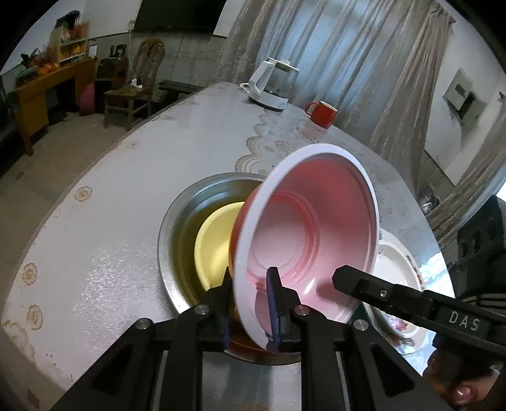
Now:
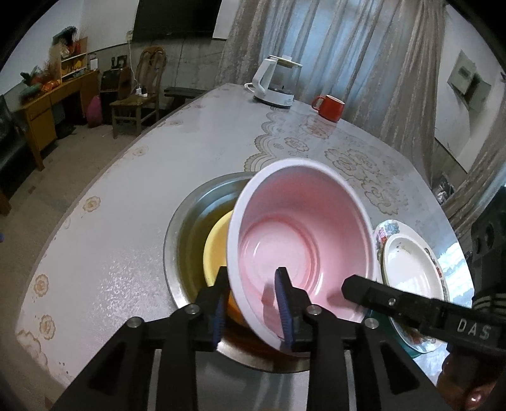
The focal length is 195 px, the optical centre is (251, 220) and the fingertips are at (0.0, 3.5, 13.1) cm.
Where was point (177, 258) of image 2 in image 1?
[171, 253]
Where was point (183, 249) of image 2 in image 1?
[175, 244]
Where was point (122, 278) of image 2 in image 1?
[112, 269]
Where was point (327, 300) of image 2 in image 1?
[316, 292]
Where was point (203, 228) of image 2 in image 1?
[194, 224]
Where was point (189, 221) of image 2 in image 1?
[182, 217]
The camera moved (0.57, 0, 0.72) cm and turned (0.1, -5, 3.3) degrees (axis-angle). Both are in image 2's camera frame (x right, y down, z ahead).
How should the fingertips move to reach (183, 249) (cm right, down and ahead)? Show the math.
Same point in image 1: (175, 244)
Lens distortion: small
Corrected for the turn = (175, 244) rotated by (-0.1, 5, -3.3) degrees = (195, 247)
Disparity in x = 195 - 183 = 12 px
Pixels from centre = 195 - 251 = -56 px
Depth = (focal length · move right - pixels from centre · move ahead) / disparity = (195 · 0.57 - (-56) · 0.72) / 12 = (111.15 - (-40.32)) / 12 = 151.47 / 12 = 12.6 cm
Right of the camera ≈ -4.7 cm
Down from the camera ≈ 2.0 cm
Offset = (right, down, depth) - fingertips = (-4.7, 2.0, 12.6) - (0.0, 3.5, 13.1) = (-4.7, -1.5, -0.5) cm
Between the fingers? maybe
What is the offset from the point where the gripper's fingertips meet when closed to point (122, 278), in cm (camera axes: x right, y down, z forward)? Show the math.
Same point in image 1: (112, 269)
Lens distortion: too large to triangulate
Depth by eye ≈ 14.4 cm
Right of the camera ≈ -11.8 cm
Down from the camera ≈ 5.3 cm
Offset = (right, down, depth) - fingertips = (-11.8, 5.3, 14.4) - (0.0, 3.5, 13.1) = (-11.8, 1.8, 1.3) cm
Between the fingers? no
